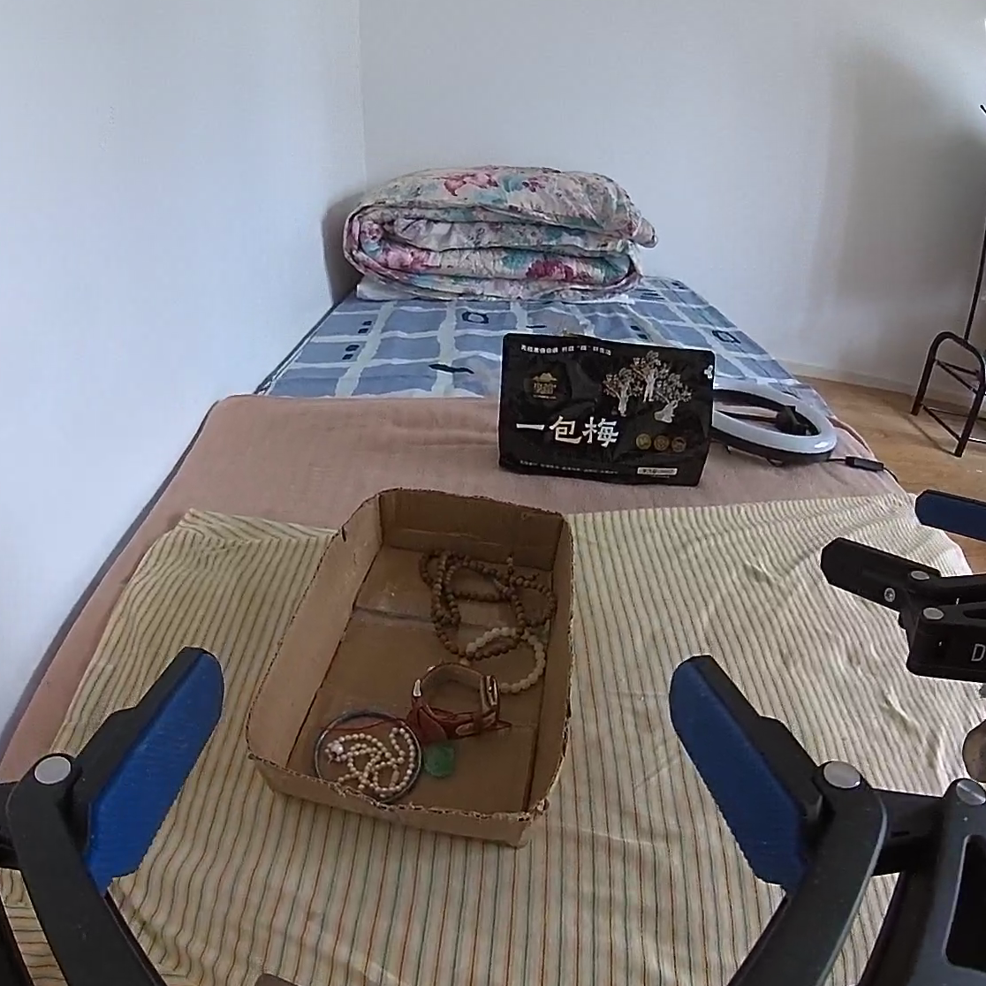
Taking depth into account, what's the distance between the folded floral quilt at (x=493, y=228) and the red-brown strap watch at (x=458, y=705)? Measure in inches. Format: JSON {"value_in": 43.8}
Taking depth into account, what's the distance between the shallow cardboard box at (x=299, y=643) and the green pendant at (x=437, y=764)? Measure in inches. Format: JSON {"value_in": 4.7}
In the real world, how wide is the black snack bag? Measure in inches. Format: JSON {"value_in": 5.9}
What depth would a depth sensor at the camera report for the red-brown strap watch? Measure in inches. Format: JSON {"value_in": 13.8}
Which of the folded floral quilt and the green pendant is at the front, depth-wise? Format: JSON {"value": "green pendant"}
